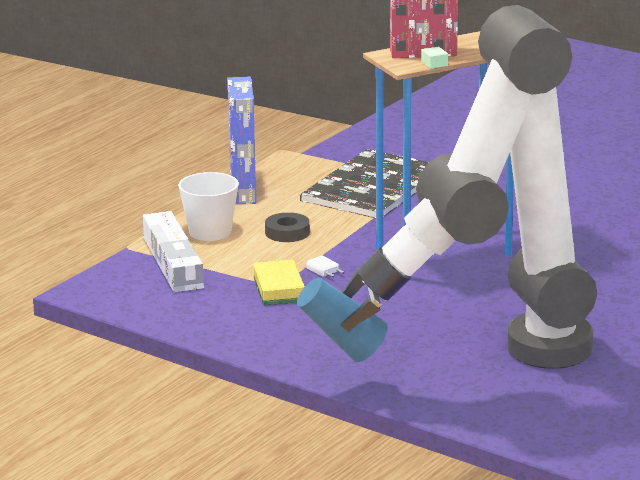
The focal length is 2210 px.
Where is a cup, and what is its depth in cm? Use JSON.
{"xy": [334, 313], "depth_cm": 283.2}
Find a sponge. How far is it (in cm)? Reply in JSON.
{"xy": [278, 282], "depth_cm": 313.8}
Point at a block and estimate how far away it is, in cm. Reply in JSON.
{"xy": [434, 57], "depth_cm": 306.9}
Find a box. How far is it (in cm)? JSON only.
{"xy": [173, 251], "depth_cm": 320.2}
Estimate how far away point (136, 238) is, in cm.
553.0
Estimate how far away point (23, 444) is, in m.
4.606
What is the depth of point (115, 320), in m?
3.092
